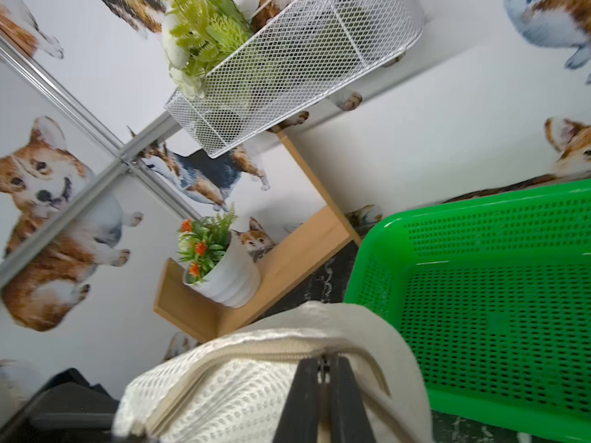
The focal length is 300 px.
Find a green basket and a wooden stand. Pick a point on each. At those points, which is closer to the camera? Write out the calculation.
Green basket: pixel (567, 306), depth ≈ 37.0 cm
Wooden stand: pixel (320, 238), depth ≈ 64.1 cm
Depths: 37.0 < 64.1
Closer: green basket
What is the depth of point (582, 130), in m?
0.47
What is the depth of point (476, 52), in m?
0.44
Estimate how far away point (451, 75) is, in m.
0.47
